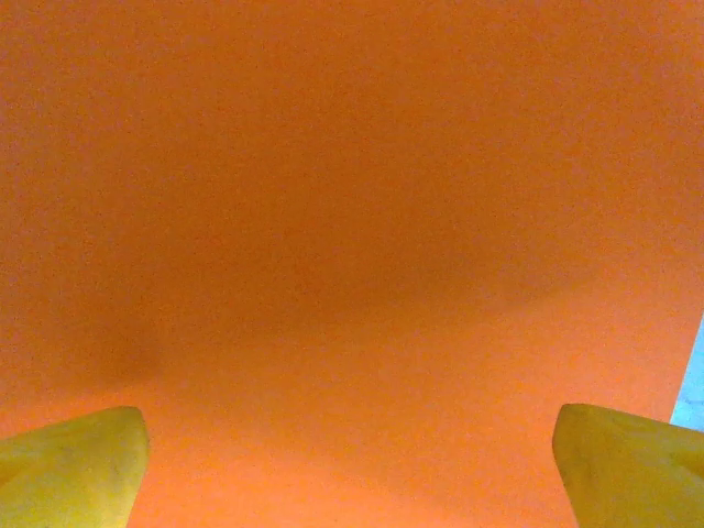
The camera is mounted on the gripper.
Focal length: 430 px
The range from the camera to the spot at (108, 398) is 107 millimetres.
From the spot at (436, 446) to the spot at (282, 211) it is 84 millimetres.
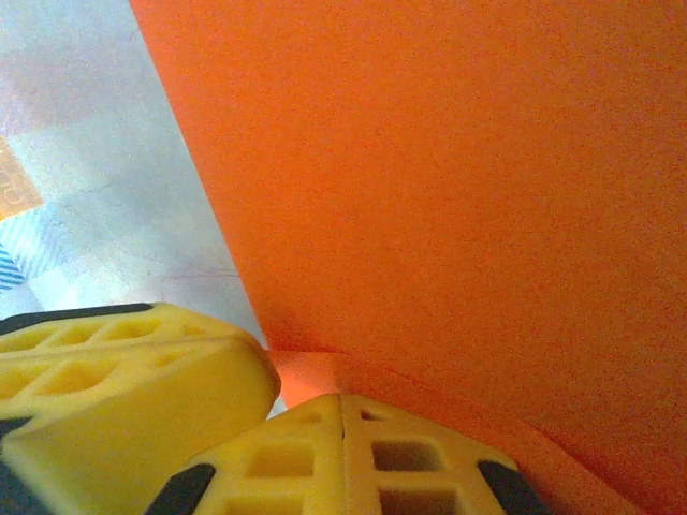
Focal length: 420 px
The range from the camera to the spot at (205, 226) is 99 millimetres.
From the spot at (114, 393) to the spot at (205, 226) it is 44 millimetres.
